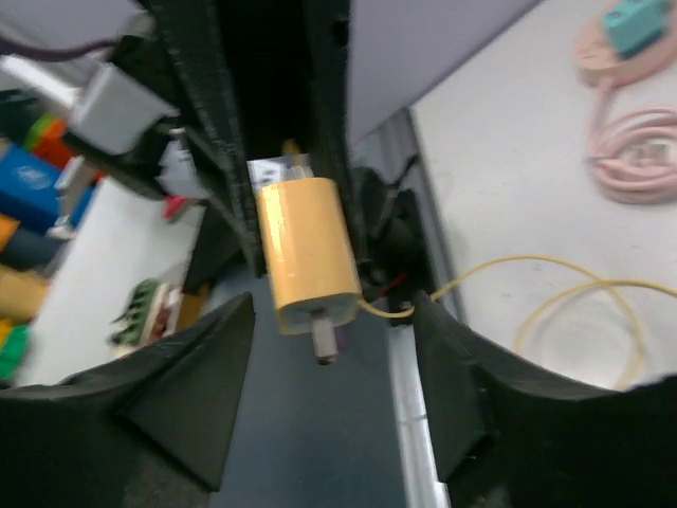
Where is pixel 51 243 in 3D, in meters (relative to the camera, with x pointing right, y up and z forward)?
(-1.657, 0.044, 2.309)

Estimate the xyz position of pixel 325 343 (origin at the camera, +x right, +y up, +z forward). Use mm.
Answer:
(-6, -28, 126)

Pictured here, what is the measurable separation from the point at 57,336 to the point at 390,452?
1.97 meters

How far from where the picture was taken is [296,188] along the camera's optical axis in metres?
0.14

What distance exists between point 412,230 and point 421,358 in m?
0.41

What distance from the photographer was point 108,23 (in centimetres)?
60.5

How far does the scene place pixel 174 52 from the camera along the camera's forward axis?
13.8 cm

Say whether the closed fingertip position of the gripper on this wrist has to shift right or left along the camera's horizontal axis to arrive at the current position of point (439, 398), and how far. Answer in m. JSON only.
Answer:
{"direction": "right", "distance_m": 0.028}

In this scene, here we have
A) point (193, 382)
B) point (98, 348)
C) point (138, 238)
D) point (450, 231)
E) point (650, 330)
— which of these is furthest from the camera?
point (138, 238)

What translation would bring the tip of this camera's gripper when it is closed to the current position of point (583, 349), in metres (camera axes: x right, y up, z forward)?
(0.202, -0.063, 0.193)

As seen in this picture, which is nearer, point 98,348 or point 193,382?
point 193,382

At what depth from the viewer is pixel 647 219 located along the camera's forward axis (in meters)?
0.35

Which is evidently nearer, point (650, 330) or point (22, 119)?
point (650, 330)

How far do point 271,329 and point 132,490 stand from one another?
640 mm

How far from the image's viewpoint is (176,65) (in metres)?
0.14

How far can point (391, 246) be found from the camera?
19.24 inches

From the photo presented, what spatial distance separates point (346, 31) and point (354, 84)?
557 mm

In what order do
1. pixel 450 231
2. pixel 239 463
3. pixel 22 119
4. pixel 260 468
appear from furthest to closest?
1. pixel 22 119
2. pixel 239 463
3. pixel 260 468
4. pixel 450 231

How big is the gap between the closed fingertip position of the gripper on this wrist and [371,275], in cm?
38.2

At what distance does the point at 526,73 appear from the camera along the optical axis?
0.54m

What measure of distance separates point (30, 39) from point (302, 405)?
2.211 feet

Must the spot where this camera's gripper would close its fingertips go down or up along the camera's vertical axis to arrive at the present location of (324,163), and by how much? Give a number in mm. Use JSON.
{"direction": "up", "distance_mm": 51}

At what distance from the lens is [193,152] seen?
7.37 inches

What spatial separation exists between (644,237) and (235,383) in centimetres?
36.6

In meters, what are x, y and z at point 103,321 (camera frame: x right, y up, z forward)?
(-1.009, -0.287, 1.710)

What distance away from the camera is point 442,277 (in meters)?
0.48

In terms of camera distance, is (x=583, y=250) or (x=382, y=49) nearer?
(x=583, y=250)
